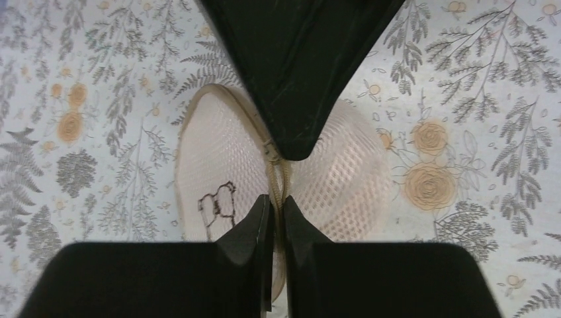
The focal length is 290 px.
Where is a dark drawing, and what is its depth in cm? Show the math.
Pixel: (528, 139)
Opposite edges: (509, 219), (532, 103)
Apparent size = sqrt((532 - 509)**2 + (219 - 103)**2) = 118 px
True size ~ 9.5 cm
Depth = focal length * true size / apparent size = 290 * 9.5 / 118 = 23.3 cm
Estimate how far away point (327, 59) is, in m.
0.096
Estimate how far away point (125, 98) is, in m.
0.335
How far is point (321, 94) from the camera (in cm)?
10.4
